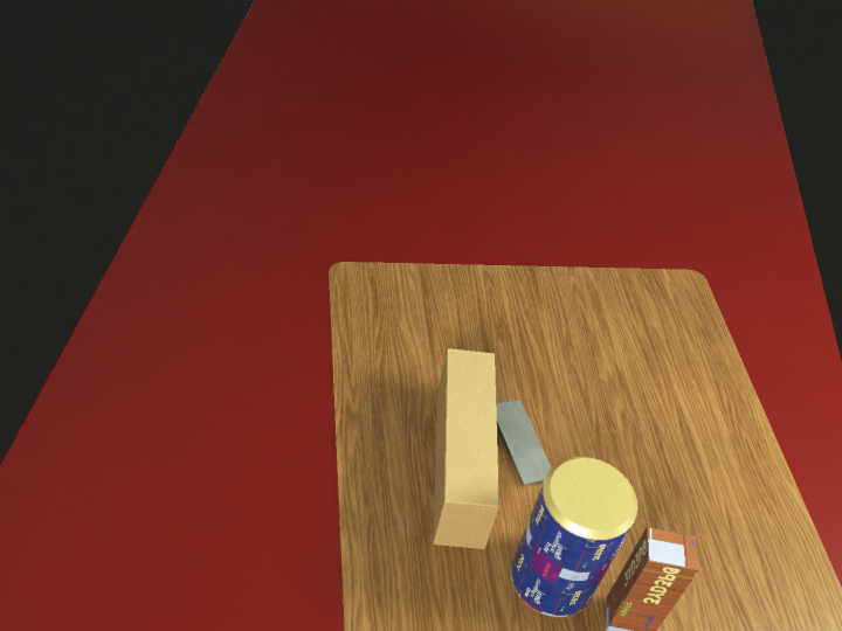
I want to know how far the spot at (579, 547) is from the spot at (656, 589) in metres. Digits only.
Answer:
0.071
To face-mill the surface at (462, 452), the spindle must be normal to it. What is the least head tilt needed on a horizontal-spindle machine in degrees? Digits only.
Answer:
90
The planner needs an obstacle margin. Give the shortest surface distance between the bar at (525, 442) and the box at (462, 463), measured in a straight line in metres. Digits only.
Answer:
0.006
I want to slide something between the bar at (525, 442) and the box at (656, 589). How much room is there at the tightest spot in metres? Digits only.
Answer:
0.108
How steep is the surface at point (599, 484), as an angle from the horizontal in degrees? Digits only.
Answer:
0
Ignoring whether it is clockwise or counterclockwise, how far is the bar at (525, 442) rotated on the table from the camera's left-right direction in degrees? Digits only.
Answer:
73
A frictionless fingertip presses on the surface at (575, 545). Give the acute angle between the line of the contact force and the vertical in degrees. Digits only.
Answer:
90
